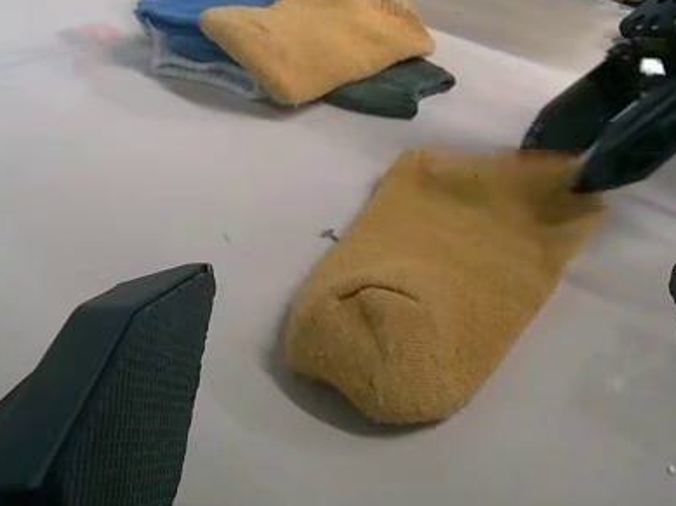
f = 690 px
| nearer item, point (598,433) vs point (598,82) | point (598,433) |
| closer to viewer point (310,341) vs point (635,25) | point (310,341) |
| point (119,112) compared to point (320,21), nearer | point (119,112) |
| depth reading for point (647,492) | 17.8 cm |
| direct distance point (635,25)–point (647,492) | 19.9 cm |
